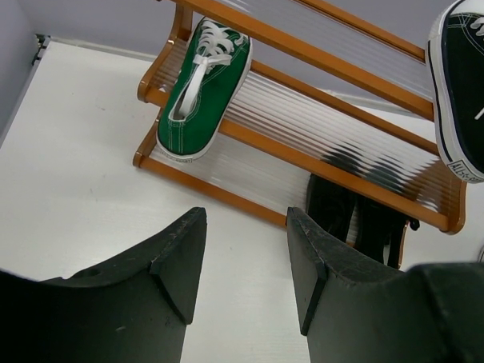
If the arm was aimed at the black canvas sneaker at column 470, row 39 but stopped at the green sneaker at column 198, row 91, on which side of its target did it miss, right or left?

left

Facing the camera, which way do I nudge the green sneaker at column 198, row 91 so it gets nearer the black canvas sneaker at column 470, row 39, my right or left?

left

